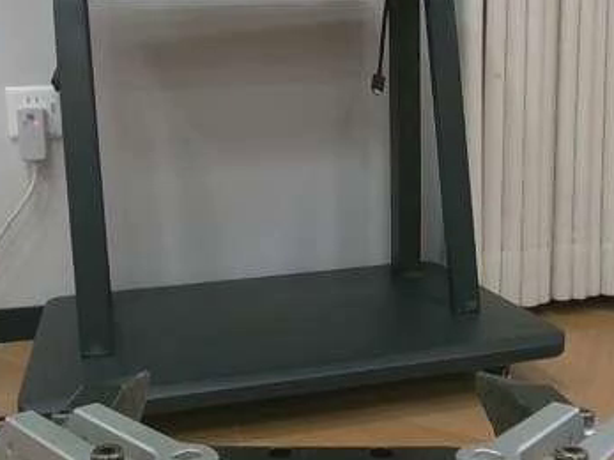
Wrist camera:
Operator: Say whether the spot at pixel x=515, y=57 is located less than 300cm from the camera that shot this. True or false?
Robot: true
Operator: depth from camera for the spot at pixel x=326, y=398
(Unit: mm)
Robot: around 941mm
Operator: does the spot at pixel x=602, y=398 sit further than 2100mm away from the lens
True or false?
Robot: false
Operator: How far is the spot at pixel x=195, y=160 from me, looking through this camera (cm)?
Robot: around 119.3cm
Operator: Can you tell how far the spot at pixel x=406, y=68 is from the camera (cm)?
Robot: around 112.6cm
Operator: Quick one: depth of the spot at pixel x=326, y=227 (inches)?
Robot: around 50.0in
